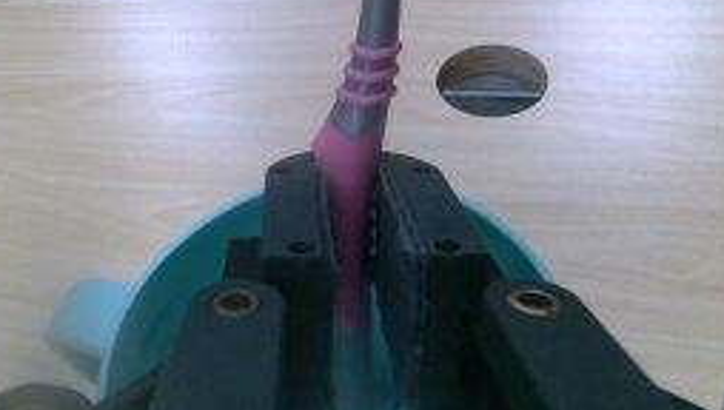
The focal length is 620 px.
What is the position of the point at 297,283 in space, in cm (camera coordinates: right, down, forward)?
(-0.8, 1.0, 7.7)

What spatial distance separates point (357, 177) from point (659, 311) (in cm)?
16.2

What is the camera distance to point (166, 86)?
323mm

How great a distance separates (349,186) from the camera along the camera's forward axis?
0.098 m

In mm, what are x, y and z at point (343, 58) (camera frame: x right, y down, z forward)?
(-10, -77, 319)

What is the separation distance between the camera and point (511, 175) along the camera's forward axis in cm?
26.1

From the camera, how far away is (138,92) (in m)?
0.323

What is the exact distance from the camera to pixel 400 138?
11.04 inches

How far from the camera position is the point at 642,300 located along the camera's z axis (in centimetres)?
22.3

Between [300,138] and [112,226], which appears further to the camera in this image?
[300,138]

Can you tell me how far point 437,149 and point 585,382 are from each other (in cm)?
21.8

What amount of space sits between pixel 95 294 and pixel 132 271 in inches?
4.69

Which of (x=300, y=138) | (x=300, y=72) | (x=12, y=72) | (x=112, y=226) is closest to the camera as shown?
(x=112, y=226)

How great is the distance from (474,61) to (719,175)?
11.9 centimetres

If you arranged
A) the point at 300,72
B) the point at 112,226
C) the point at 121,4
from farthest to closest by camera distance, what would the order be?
1. the point at 121,4
2. the point at 300,72
3. the point at 112,226

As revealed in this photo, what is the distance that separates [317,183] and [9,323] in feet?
0.685

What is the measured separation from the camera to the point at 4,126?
12.56 inches

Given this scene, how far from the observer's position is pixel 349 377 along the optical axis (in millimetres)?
100

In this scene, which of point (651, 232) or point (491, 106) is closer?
point (651, 232)

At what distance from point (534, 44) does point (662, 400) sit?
0.893 ft

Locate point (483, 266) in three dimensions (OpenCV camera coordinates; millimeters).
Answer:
(15, 7, 79)

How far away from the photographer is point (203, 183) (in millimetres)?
277

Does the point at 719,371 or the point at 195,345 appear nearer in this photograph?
the point at 195,345
